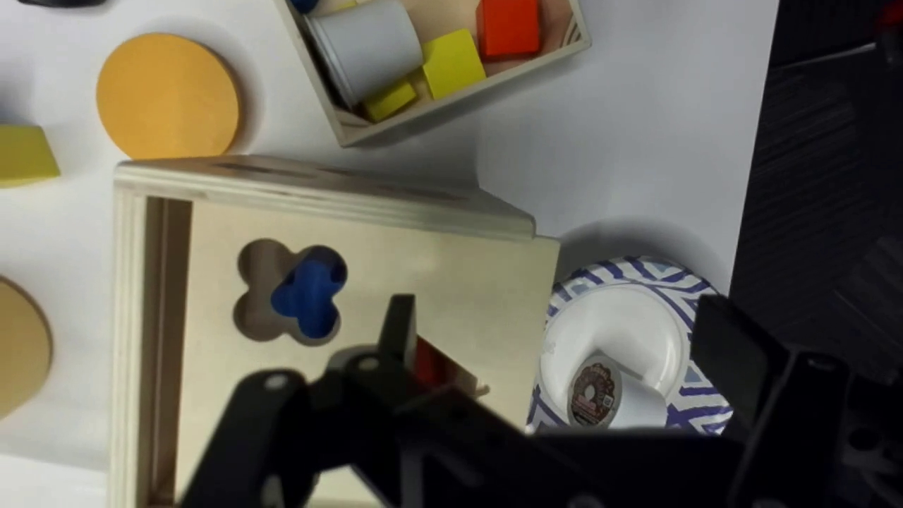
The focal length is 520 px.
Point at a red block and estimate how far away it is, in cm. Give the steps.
Location: (509, 37)
Opposite edges: (478, 30), (540, 28)
Span in the image = √((540 − 478)² + (30 − 28)²) = 62 px
Real span ≈ 3.2 cm
Depth = focal length × real span ÷ span in the image = 520 × 3.2 ÷ 62 = 26.8 cm
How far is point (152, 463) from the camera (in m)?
0.184
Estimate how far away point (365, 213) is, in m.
0.163
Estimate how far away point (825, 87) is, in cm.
120.9
